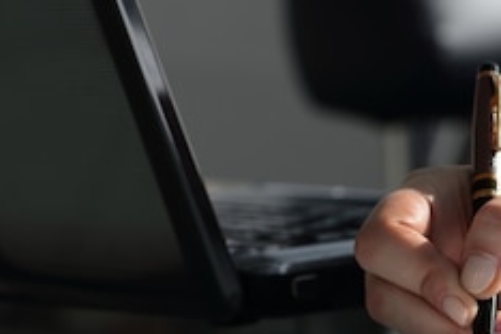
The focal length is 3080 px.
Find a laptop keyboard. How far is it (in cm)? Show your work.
Location: (287, 223)
Edges: (221, 228), (367, 215)
Size in pixels = √((367 - 221)² + (228 - 215)²) = 147 px
Physical size ≈ 8.1 cm
Depth = focal length × physical size / size in pixels = 3080 × 8.1 / 147 = 169.7 cm
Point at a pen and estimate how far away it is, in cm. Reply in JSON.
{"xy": [487, 185], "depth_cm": 138.4}
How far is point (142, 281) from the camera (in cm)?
147.0
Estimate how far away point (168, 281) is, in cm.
146.0
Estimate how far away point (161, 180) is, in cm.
140.9
